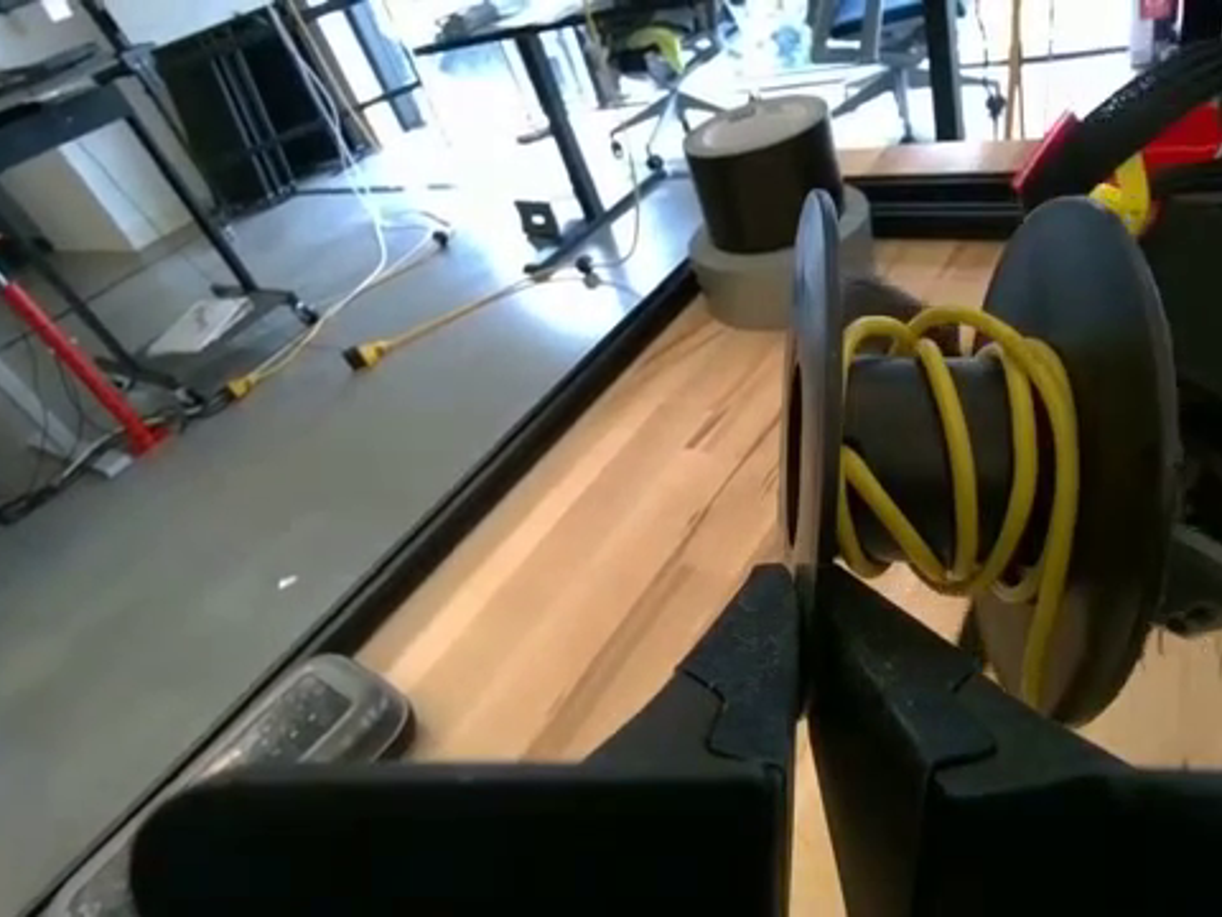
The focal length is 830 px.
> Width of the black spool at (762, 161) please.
Approximately 97 mm.
